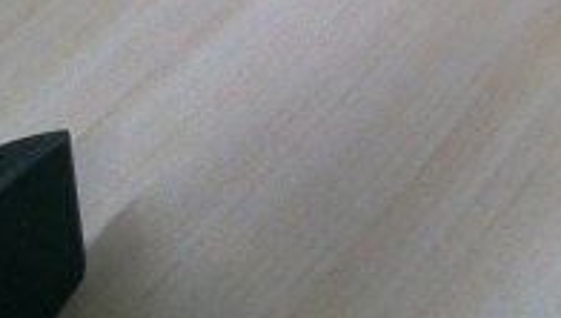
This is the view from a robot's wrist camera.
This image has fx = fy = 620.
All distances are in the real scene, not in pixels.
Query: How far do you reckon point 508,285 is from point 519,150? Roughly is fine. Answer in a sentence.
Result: Taking depth into account, point 508,285 and point 519,150 are 1 inch apart.
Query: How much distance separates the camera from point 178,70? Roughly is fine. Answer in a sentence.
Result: From where the picture was taken, point 178,70 is about 5 inches away.
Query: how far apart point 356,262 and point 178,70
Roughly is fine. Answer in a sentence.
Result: The 3D distance between point 356,262 and point 178,70 comes to 2 inches.
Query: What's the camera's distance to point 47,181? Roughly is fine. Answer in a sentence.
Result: Along the camera's viewing axis, point 47,181 is 3 inches out.
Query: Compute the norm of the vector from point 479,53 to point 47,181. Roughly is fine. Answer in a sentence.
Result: The real-world distance between point 479,53 and point 47,181 is approximately 3 inches.
